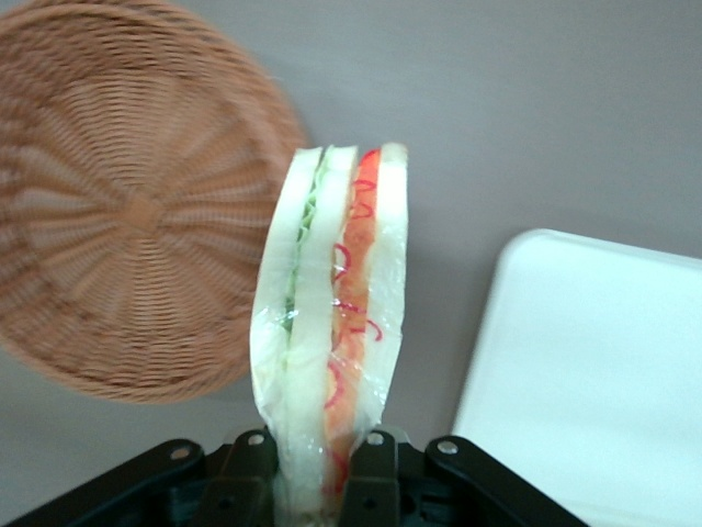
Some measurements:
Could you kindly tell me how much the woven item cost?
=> I'm sorry, but I can't tell its price from a photo.
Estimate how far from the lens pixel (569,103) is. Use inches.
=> 12.8 inches
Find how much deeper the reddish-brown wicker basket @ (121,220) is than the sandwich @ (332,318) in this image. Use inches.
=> 8.8 inches
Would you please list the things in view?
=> A wicker basket, a wrapped sandwich, a white tray-like object and a black gripper.
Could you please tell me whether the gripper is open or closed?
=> The gripper appears to be partly open, with its jaws around the lower end of a wrapped item.
